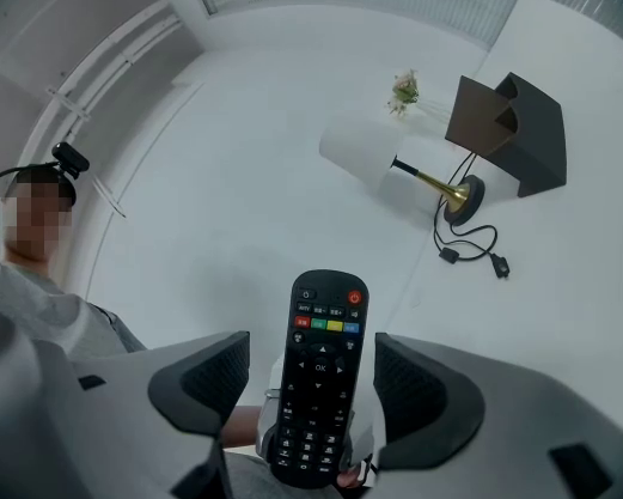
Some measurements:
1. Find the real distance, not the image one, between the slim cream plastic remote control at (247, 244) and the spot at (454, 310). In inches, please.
Can't see any slim cream plastic remote control
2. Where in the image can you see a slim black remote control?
(322, 375)
